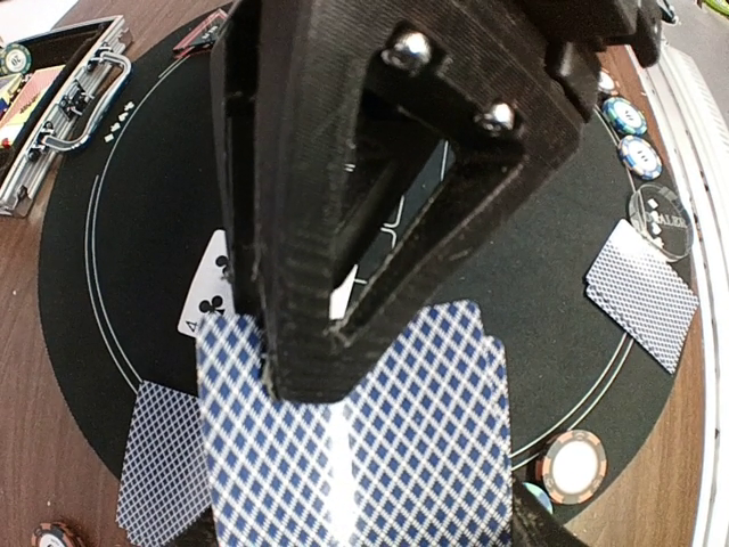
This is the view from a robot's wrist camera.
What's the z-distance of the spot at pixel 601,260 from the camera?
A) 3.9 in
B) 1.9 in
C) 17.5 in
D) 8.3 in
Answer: D
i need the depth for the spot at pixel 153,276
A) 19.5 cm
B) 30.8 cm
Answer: A
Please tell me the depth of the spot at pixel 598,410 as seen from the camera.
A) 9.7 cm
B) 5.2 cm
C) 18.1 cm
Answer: C
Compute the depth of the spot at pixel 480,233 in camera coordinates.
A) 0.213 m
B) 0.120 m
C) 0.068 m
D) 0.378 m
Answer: C
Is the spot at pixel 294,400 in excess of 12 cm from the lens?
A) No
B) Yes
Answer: A
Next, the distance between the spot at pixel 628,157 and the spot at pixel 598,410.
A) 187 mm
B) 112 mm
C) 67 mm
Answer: A
